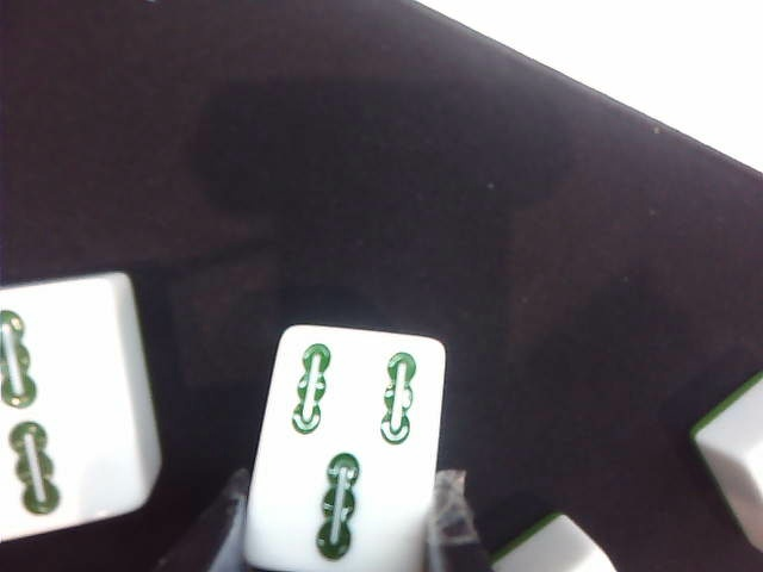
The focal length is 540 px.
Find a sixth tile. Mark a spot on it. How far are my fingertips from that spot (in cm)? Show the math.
Where the fingertips would meet: at (338, 504), depth ≈ 9.5 cm
Sixth tile: at (348, 447), depth ≈ 9.9 cm
Forward = object depth - fingertip depth = 9.9 - 9.5 = 0.4 cm
Right of the fingertips ≈ 0.1 cm
Down from the fingertips ≈ -0.9 cm
Straight-line distance = √(forward² + right² + down²) = √(0.4² + 0.1² + (-0.9)²) = 1.0 cm
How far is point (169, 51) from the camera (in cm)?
11.3
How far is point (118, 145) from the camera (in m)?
0.11
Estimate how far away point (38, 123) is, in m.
0.11
